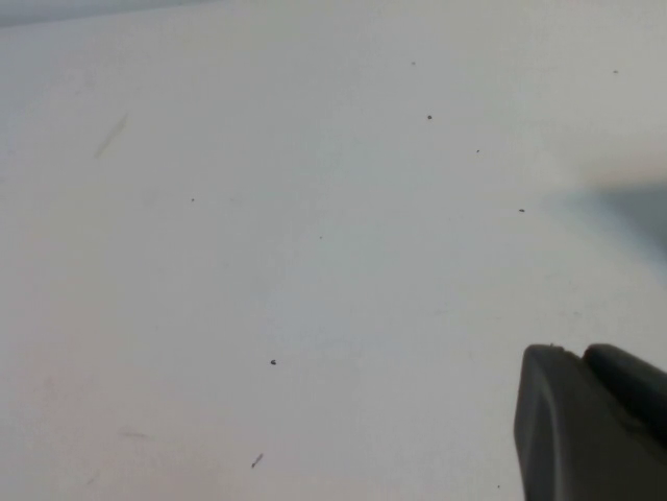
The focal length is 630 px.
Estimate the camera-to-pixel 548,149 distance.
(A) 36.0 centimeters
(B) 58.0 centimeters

A

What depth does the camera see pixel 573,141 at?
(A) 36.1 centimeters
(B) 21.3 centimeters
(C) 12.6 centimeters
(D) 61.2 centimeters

A

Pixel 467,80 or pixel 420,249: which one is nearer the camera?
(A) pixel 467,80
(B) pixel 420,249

B

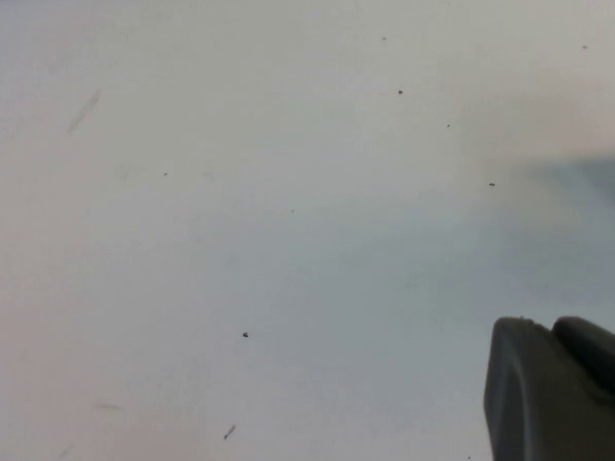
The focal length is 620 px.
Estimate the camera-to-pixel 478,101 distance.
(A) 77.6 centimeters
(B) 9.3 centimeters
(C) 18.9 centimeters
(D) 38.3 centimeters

D

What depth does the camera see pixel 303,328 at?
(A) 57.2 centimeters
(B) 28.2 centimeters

B

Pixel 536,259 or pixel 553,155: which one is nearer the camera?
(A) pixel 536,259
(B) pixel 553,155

A

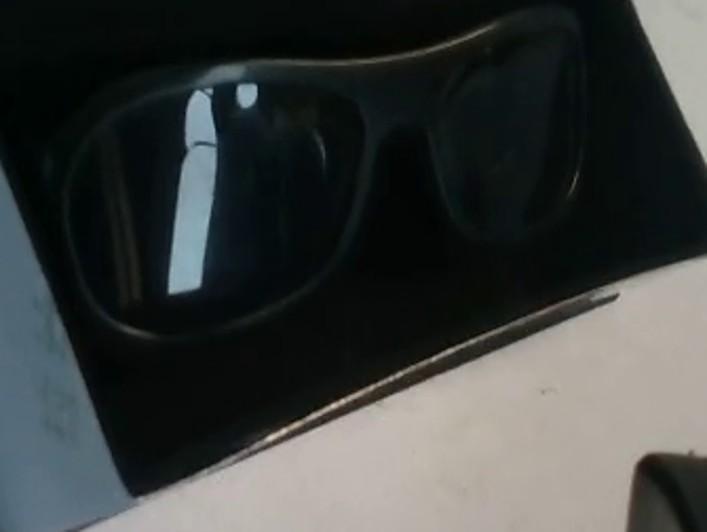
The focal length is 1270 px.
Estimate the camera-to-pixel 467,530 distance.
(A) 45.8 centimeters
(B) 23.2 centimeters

B

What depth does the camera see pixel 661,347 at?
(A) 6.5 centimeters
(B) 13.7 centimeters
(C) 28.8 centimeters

C

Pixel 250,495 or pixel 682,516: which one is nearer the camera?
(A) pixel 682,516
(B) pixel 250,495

A

